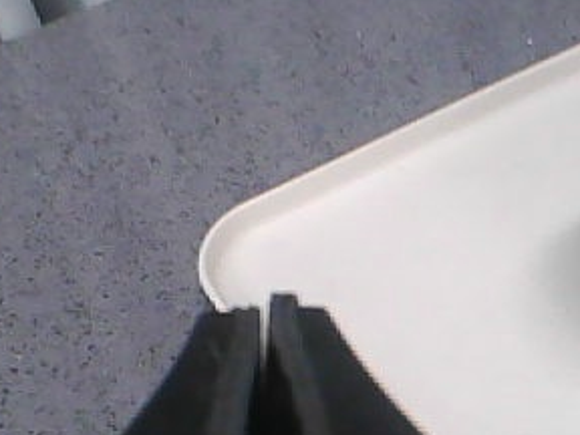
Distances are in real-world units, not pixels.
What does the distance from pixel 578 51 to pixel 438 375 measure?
186mm

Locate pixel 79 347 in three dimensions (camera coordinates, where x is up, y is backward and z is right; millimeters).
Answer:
(-51, -393, -83)

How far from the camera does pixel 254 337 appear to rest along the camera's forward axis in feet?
0.37

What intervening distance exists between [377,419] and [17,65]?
1.639ft

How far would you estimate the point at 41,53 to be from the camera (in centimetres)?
55.9

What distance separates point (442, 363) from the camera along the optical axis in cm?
35.8

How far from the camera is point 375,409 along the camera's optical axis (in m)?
0.09

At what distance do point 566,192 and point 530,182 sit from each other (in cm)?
1.5

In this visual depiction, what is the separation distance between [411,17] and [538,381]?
244mm

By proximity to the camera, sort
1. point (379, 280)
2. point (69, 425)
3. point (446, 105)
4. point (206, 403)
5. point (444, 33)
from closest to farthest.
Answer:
point (206, 403) < point (69, 425) < point (379, 280) < point (446, 105) < point (444, 33)

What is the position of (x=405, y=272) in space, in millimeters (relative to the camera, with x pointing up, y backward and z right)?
(-21, -390, 45)

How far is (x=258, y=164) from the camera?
0.46 metres

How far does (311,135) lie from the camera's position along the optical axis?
466 mm

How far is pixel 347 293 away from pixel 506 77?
0.15 metres

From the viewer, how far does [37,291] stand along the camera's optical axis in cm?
41.9

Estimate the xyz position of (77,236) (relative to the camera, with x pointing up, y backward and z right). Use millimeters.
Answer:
(-8, -440, -95)

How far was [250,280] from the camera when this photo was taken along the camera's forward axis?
40.1cm

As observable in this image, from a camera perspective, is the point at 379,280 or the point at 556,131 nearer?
the point at 379,280

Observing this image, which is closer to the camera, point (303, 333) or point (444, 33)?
point (303, 333)

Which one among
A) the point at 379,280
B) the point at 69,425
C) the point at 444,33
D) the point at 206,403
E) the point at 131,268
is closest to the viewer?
the point at 206,403

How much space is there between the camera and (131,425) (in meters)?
0.09

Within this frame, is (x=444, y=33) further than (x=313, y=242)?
Yes

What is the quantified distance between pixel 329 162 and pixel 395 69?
0.248 feet
